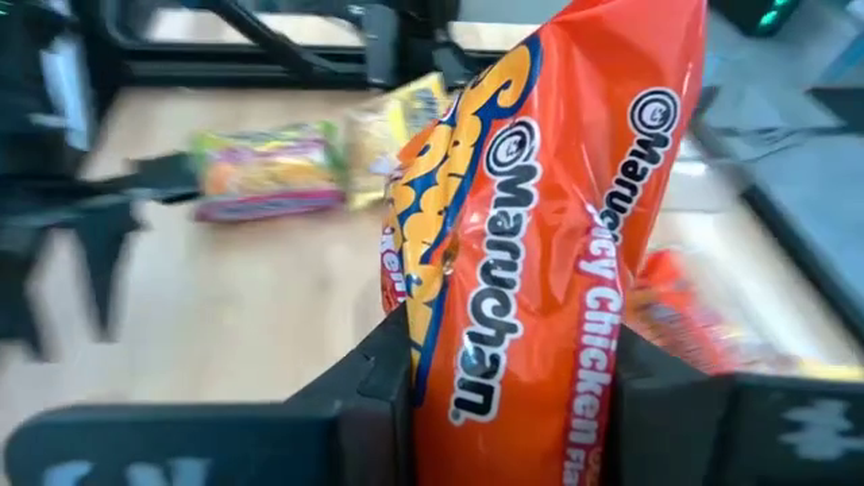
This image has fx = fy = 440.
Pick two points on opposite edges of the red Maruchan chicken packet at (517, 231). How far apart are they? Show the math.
Actual span: about 5.5 cm
Edges: (393, 199), (640, 263)
Span in pixels = sqrt((640 - 393)^2 + (263 - 199)^2) = 255 px
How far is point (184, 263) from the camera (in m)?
0.368
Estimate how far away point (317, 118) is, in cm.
50.1
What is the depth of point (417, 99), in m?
0.449
